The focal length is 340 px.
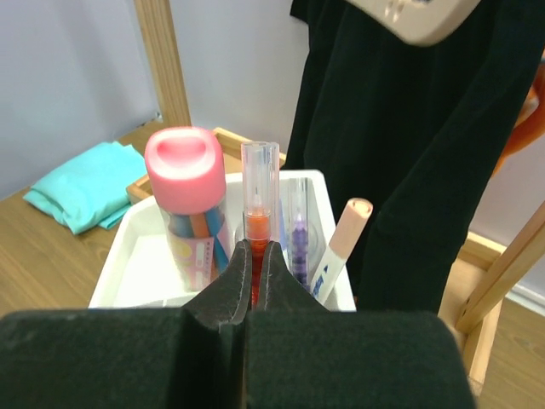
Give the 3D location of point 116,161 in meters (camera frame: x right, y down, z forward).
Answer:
(-0.313, -0.088, 0.656)

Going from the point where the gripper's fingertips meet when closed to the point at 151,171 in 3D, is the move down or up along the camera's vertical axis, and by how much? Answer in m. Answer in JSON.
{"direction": "up", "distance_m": 0.038}

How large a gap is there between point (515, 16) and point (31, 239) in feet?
2.199

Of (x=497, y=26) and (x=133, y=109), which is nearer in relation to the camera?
(x=497, y=26)

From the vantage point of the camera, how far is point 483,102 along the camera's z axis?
0.506ft

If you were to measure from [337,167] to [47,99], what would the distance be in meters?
0.647

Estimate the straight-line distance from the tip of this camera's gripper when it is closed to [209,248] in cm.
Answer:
7.8

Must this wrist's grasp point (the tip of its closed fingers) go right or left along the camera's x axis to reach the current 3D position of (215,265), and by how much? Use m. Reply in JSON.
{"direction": "left", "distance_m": 0.034}

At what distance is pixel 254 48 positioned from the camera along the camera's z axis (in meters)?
0.568

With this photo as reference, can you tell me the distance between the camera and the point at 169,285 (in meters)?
0.261

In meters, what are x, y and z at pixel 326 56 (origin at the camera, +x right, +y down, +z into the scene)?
(0.052, -0.150, 0.334)

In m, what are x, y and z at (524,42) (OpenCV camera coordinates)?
(0.104, -0.068, 0.138)

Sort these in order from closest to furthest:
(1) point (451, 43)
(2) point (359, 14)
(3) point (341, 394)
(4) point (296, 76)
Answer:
(3) point (341, 394), (1) point (451, 43), (2) point (359, 14), (4) point (296, 76)

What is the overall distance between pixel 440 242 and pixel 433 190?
1.84 inches

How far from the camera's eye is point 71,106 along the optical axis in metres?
0.695

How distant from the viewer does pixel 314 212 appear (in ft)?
0.803

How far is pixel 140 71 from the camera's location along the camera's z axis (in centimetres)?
79.0

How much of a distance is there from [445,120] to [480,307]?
1.025 feet

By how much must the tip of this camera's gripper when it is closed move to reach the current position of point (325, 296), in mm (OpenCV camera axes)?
(36, 33, 45)

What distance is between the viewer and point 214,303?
0.083 meters

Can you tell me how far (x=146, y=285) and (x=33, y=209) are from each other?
0.487 metres

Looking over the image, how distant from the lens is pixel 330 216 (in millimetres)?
235

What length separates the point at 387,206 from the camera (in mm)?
210

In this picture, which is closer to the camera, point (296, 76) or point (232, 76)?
point (296, 76)

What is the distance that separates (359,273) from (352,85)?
0.495 ft

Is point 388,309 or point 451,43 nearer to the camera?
point 451,43

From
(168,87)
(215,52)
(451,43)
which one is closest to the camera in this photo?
(451,43)
